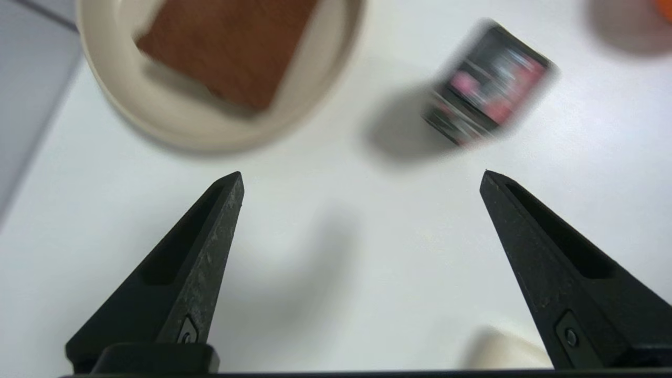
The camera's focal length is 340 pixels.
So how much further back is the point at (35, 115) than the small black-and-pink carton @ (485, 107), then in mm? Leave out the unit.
113

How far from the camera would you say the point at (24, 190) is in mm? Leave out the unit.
294

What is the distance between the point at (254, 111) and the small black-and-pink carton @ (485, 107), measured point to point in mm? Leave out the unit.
167

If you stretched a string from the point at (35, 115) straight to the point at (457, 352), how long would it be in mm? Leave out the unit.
382

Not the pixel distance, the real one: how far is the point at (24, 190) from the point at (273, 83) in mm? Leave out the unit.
248

